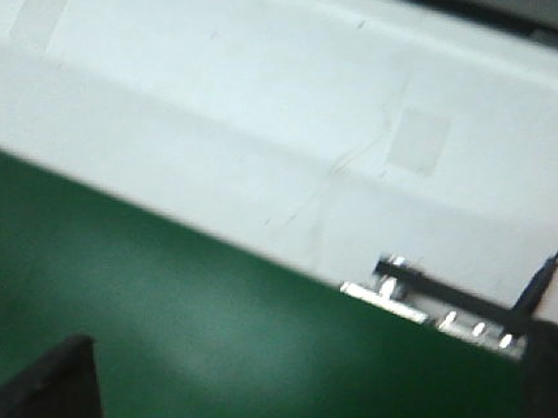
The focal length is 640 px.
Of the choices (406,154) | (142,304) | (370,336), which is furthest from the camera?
(406,154)

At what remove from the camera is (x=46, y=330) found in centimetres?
33.8

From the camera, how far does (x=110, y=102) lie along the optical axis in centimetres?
43.0

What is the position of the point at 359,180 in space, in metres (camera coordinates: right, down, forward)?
(0.049, -0.018, 0.394)

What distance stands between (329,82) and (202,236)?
142 millimetres

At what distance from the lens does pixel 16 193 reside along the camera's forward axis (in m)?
0.35

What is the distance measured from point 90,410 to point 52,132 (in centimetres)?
35.3

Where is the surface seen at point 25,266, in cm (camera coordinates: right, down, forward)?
(-13.3, 3.0, 34.5)

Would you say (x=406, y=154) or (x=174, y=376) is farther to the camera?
(x=406, y=154)

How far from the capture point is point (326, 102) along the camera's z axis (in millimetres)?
407

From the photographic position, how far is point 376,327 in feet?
1.02

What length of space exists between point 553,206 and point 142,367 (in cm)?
24.7

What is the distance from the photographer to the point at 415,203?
1.264ft

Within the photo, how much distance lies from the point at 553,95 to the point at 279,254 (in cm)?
19.2

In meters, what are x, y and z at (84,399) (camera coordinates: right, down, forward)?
(-0.031, 0.031, 0.106)

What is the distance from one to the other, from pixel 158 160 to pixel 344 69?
133mm

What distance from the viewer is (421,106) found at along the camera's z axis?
39.7 centimetres

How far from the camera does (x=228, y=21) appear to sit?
0.43 m

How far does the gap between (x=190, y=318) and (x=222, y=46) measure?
0.628ft

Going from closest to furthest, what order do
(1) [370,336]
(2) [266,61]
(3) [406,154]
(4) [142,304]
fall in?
(1) [370,336] → (4) [142,304] → (3) [406,154] → (2) [266,61]

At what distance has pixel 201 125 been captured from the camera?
41.7 centimetres

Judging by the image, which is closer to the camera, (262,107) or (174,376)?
(174,376)

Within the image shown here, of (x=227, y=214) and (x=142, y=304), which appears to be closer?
(x=142, y=304)
